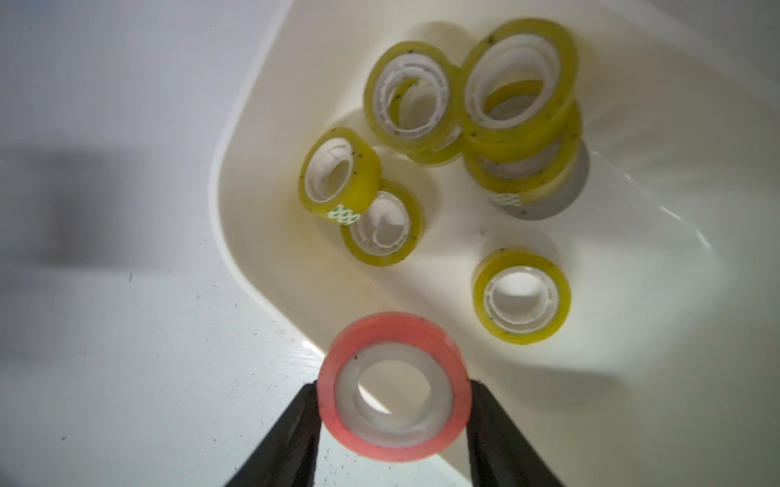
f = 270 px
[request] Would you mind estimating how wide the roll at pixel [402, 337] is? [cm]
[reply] 4.8 cm.
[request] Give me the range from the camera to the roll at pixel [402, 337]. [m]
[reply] 0.086 m.
